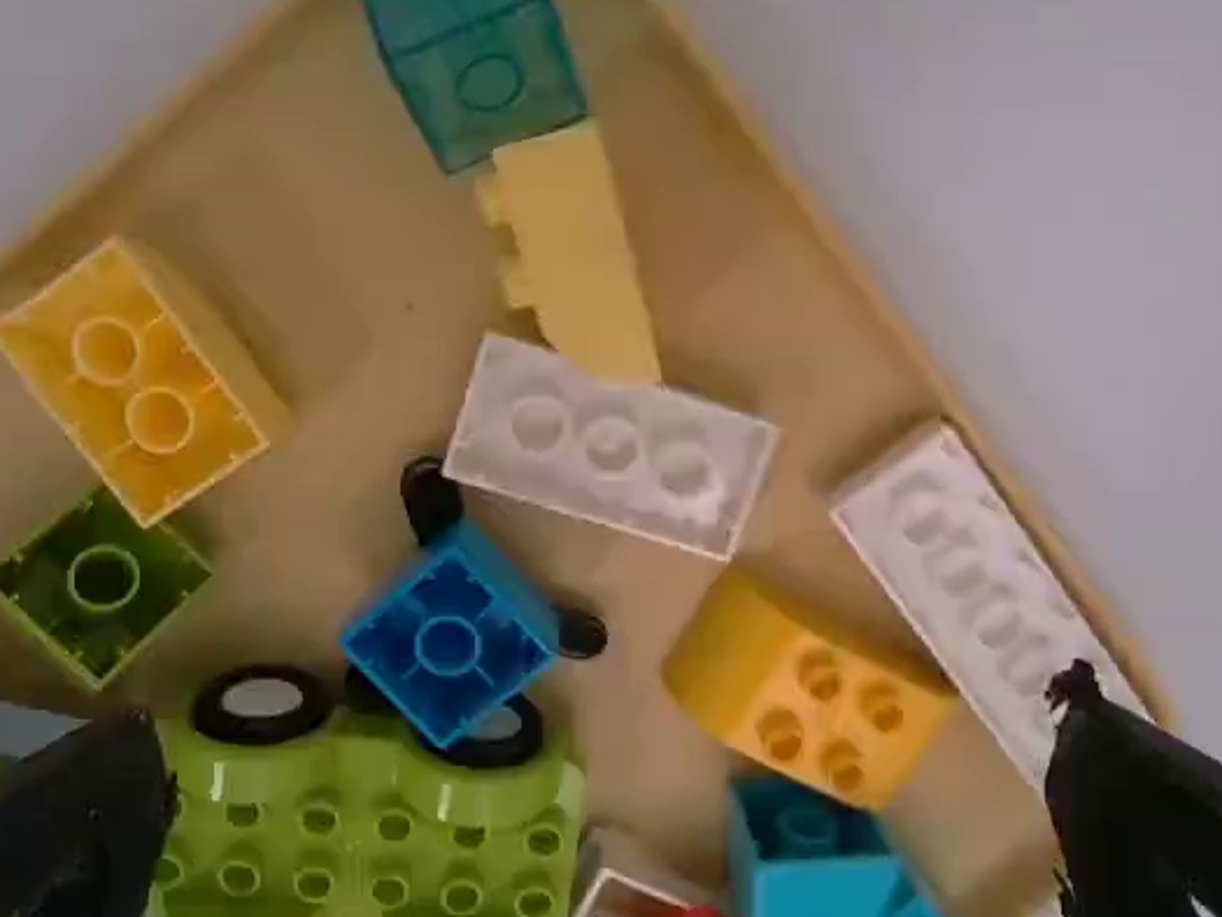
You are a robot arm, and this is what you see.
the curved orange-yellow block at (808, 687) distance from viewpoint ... 20 cm
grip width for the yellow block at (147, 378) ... 5 cm
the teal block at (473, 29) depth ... 16 cm
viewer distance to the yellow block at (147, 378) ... 18 cm
